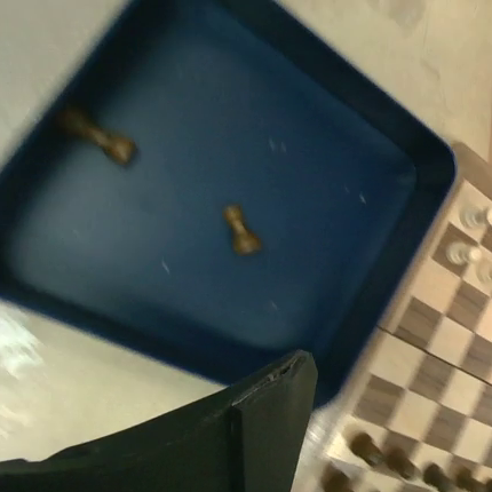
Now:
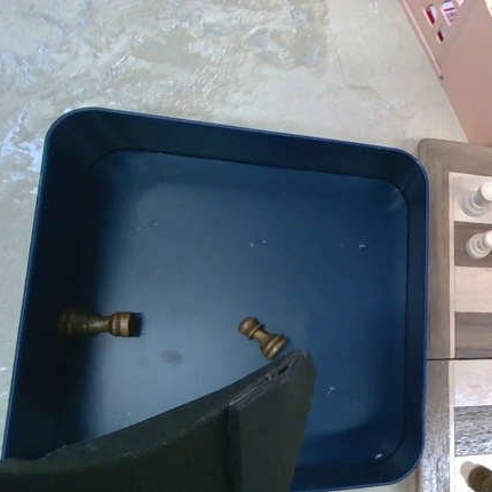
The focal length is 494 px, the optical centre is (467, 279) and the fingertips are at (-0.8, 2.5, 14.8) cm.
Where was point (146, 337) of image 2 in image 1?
[132, 173]
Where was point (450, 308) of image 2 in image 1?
[409, 290]
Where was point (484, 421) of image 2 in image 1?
[387, 396]
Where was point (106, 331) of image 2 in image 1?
[102, 148]
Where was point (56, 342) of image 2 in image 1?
[52, 132]
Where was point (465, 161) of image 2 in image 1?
[481, 178]
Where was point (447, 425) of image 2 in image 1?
[357, 385]
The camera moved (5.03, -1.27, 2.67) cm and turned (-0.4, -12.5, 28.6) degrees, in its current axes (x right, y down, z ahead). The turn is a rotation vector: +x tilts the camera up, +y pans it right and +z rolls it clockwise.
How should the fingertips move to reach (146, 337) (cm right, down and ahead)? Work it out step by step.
In image 1: (132, 173)
Lens distortion: small
Corrected for the turn = (132, 173) rotated by (0.4, 12.5, -28.6) degrees = (259, 311)
Parallax in x = 259 − 146 = 113 px
Pixels from centre = 259 − 467 = -208 px
Depth = (focal length × move right − pixels from centre × move ahead) / parallax = (494 × 5.03 − (-208) × 2.67) / 113 = (2484.82 − (-555.36)) / 113 = 3040.18 / 113 = 26.9 cm
Right of the camera ≈ -17.7 cm
Down from the camera ≈ 3.2 cm
Offset = (right, down, depth) − fingertips = (-17.7, 3.2, 26.9) − (-0.8, 2.5, 14.8) = (-16.9, 0.7, 12.1) cm
Between the fingers? no
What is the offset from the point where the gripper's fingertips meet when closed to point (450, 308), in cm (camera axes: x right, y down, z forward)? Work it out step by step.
In image 1: (409, 290)
Lens distortion: small
Corrected for the turn = (409, 290) rotated by (0.4, 12.5, -28.6) degrees = (524, 287)
Parallax in x = 524 − 450 = 74 px
Pixels from centre = 524 − 467 = 57 px
Depth = (focal length × move right − pixels from centre × move ahead) / parallax = (494 × 5.03 − 57 × 2.67) / 74 = (2484.82 − 152.19) / 74 = 2332.63 / 74 = 31.5 cm
Right of the camera = (x − centre x) × depth / focal length = (450 − 467) × 31.5 / 494 = -1.1 cm
Down from the camera = (y − centre y) × depth / focal length = (308 − 279) × 31.5 / 494 = 1.8 cm
Offset = (right, down, depth) − fingertips = (-1.1, 1.8, 31.5) − (-0.8, 2.5, 14.8) = (-0.3, -0.7, 16.7) cm
Between the fingers? no
